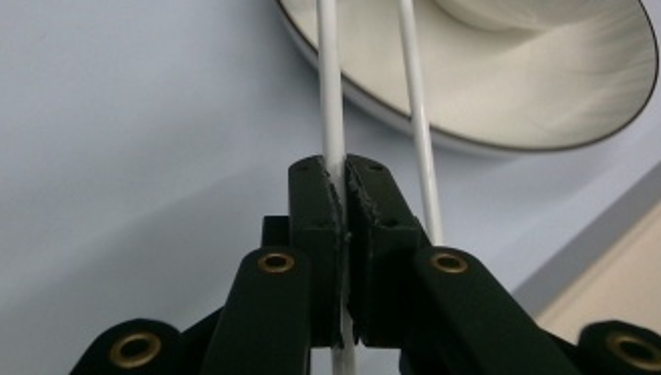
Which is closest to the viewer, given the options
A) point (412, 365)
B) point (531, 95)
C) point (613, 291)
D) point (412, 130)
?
point (412, 365)

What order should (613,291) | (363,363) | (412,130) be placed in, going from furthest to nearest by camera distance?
(613,291) → (412,130) → (363,363)

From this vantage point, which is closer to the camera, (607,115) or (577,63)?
(607,115)

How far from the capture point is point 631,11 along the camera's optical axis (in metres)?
0.218

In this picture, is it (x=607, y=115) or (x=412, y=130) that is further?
(x=607, y=115)

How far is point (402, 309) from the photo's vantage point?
0.079m

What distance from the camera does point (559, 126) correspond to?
7.56 inches

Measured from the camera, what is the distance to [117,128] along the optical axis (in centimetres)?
16.1

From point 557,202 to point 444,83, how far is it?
0.070 meters

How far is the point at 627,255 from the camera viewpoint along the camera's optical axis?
0.188m

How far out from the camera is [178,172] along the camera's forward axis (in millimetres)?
159

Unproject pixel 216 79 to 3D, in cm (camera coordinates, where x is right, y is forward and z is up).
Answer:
(-4.8, 18.0, 4.6)

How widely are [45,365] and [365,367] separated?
0.096m

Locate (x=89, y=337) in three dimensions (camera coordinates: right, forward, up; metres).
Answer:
(-0.074, 0.131, -0.046)

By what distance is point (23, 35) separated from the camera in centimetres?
16.7

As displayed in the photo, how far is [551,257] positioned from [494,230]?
2.4cm

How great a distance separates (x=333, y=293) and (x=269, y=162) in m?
0.098

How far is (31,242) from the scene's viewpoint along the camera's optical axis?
137 mm

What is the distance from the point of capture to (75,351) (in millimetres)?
128

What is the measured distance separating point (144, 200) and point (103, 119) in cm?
3.8

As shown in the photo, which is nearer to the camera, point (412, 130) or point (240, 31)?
point (412, 130)

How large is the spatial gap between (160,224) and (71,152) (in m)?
0.044

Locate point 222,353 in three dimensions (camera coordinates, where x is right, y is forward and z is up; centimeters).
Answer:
(-1.3, 5.3, -2.0)
